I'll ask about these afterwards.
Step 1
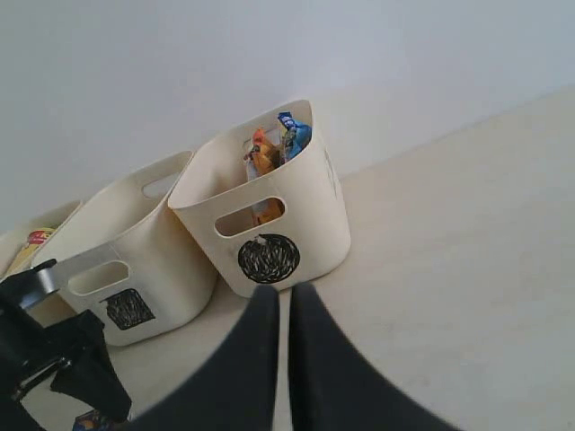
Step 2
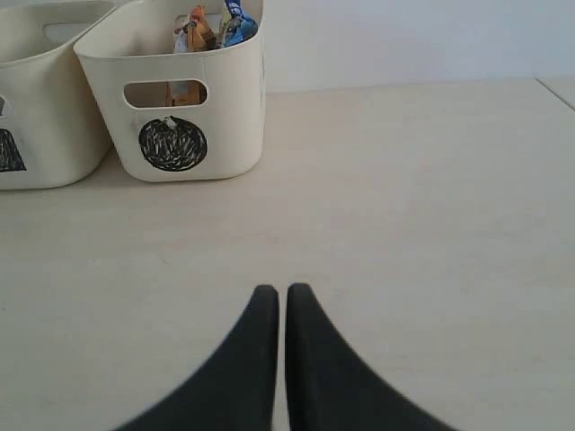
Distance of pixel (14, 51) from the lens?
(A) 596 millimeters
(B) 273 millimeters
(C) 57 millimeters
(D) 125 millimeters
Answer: A
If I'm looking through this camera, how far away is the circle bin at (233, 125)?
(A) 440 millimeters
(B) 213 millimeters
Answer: A
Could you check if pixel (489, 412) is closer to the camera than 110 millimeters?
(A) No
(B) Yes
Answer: A
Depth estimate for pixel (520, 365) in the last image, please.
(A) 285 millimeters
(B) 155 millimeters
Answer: A
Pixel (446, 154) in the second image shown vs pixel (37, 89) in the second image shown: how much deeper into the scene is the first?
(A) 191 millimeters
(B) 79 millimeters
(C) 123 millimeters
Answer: B
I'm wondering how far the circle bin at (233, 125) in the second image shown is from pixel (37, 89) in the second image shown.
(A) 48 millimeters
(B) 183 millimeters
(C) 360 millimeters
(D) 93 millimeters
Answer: B
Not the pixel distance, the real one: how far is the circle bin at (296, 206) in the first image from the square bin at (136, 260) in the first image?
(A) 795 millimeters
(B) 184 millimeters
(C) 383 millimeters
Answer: B
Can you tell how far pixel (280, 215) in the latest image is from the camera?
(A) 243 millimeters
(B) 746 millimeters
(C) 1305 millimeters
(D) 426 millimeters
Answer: D
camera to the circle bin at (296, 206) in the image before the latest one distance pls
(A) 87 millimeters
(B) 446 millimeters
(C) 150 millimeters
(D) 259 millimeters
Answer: B
